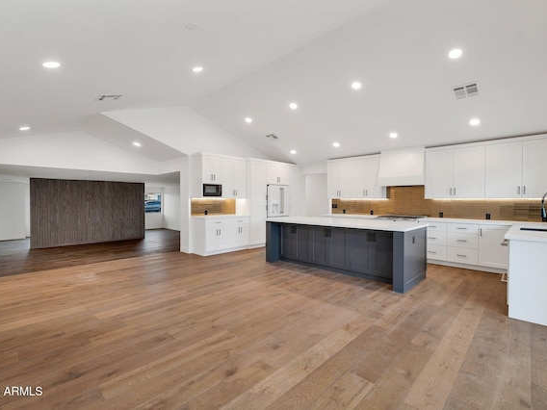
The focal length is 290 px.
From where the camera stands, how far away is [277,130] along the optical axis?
6.91m

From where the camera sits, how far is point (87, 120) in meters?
5.83

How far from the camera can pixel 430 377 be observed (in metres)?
2.04

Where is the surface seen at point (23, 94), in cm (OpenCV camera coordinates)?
(-298, -132, 353)

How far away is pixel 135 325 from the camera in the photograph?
302 cm

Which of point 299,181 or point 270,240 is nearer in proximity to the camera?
point 270,240

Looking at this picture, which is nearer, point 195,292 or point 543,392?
point 543,392

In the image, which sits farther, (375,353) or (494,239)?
(494,239)

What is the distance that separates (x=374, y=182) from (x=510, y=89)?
3272 mm

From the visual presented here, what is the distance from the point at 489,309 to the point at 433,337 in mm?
1247

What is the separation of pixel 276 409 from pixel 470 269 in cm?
497

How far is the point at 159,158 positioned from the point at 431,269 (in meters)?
6.97

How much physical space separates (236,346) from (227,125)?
19.4ft

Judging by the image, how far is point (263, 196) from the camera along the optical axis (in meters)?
8.00

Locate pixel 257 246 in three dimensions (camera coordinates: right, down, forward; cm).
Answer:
(-42, 114, 786)

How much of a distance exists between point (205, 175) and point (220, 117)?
58.9 inches

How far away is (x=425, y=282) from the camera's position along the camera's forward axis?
4.41 meters

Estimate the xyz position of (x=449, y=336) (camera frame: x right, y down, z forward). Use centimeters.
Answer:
(166, 124, 266)

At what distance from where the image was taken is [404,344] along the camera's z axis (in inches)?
99.5

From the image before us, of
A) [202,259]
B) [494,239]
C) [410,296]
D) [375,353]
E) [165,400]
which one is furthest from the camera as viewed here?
[202,259]

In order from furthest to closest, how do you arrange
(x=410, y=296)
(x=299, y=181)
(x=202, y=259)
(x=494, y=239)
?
(x=299, y=181) → (x=202, y=259) → (x=494, y=239) → (x=410, y=296)

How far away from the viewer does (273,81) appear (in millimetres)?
5056

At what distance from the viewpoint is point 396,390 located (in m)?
1.92
